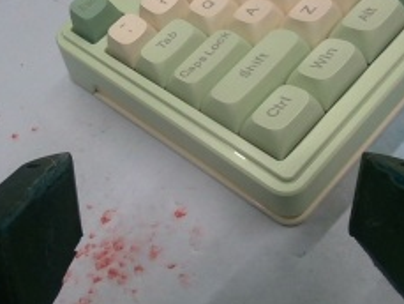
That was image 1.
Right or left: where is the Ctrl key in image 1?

right

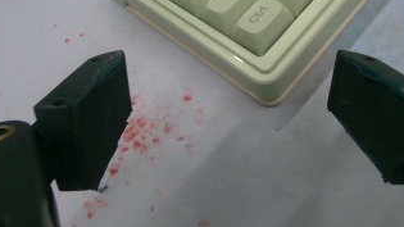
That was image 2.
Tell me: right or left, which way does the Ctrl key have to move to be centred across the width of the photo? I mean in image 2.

left

